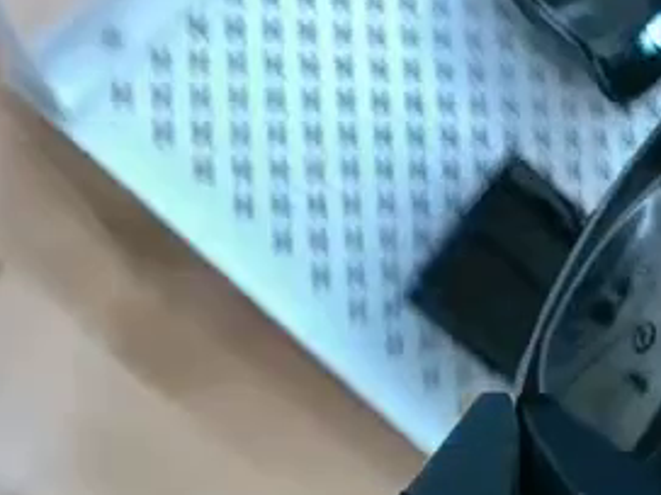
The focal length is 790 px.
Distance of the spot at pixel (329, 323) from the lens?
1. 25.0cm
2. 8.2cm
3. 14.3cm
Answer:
1.
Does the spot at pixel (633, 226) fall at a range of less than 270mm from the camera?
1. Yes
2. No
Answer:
1.
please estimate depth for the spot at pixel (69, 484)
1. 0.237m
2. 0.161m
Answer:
1.
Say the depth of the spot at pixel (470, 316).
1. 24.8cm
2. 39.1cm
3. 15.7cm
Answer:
1.
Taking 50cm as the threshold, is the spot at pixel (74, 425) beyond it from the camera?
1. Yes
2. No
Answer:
2.
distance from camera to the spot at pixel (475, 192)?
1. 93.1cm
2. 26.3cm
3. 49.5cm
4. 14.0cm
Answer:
2.
